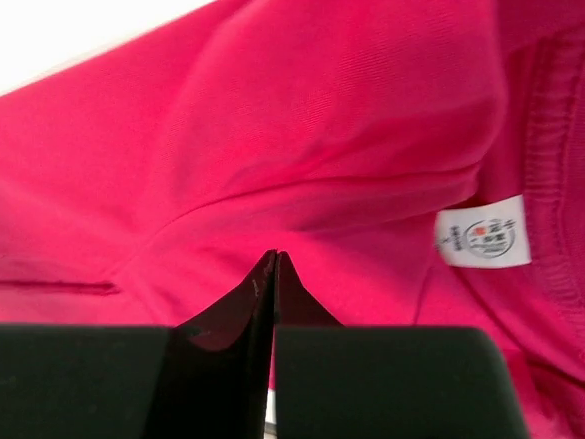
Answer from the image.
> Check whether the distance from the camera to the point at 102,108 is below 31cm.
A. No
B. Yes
B. Yes
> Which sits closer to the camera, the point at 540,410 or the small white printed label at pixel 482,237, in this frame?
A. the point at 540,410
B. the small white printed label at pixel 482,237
B. the small white printed label at pixel 482,237
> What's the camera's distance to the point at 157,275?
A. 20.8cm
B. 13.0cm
A. 20.8cm
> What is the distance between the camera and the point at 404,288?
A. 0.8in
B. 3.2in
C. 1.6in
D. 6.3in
D. 6.3in
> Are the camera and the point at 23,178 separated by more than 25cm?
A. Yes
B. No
B. No
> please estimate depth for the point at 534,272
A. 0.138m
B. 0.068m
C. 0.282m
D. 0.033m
A. 0.138m
